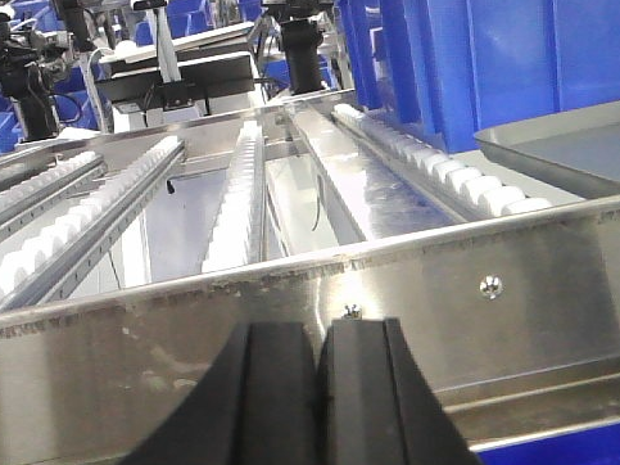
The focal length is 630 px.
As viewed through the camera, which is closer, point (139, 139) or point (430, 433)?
point (430, 433)

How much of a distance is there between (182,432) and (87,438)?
19.1 cm

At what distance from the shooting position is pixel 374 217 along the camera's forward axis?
15.38 inches

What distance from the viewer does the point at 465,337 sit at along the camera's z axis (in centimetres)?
24.8

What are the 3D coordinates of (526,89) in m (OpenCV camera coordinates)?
(0.170, -0.112, 0.489)

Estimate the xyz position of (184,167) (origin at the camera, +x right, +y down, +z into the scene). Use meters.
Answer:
(-0.227, -0.118, 1.147)

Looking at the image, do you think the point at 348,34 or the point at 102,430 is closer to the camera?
the point at 102,430

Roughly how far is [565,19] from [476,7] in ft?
0.230

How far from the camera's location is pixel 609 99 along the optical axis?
496mm

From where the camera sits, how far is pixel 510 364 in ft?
0.815

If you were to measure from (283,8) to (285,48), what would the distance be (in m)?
0.136

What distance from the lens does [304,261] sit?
0.244 metres

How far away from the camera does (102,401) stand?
0.249 metres

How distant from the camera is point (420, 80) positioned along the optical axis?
0.509m

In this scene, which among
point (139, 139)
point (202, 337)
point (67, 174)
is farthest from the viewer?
point (139, 139)

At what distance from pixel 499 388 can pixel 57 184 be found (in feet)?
2.674

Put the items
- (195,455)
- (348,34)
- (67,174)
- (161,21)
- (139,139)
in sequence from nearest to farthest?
(195,455)
(348,34)
(67,174)
(139,139)
(161,21)

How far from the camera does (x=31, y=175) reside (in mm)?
1072

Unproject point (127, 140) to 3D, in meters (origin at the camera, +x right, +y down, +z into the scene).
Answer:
(-0.331, -0.167, 1.152)

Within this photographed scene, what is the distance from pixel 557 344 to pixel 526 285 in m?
0.026

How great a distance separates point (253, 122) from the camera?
1.132 meters

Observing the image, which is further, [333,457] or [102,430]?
[102,430]

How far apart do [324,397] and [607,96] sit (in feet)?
1.588
